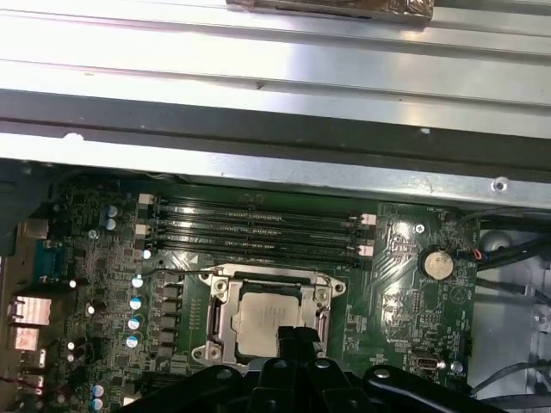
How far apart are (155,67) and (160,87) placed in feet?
0.054

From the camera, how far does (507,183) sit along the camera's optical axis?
0.300 ft

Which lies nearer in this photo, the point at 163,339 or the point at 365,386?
the point at 365,386

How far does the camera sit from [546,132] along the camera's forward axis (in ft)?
0.870

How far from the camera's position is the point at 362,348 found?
241 millimetres

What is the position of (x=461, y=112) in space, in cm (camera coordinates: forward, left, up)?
(26.7, -14.8, 7.9)

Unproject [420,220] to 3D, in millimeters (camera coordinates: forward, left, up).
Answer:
(242, -104, -7)

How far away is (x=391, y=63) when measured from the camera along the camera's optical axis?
0.883 feet

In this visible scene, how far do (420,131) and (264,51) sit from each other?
8.42 inches

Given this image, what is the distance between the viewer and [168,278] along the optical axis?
23.8 cm

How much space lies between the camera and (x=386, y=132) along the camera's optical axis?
0.298ft

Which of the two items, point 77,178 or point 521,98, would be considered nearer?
point 77,178

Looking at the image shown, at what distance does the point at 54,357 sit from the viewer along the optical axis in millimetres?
235

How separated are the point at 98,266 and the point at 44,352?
0.065 m

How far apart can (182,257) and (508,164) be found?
0.204 metres

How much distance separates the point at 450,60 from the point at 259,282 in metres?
0.229

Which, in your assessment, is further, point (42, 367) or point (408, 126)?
point (42, 367)

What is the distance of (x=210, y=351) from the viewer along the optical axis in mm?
236

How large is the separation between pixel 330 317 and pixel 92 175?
0.651 ft

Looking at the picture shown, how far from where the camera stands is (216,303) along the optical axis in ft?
0.789

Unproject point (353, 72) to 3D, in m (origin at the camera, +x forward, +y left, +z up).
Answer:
(0.269, -0.063, 0.110)

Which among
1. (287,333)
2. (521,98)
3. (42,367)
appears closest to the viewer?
(287,333)

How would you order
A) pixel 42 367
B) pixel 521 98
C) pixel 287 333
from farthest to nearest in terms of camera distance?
pixel 521 98, pixel 42 367, pixel 287 333
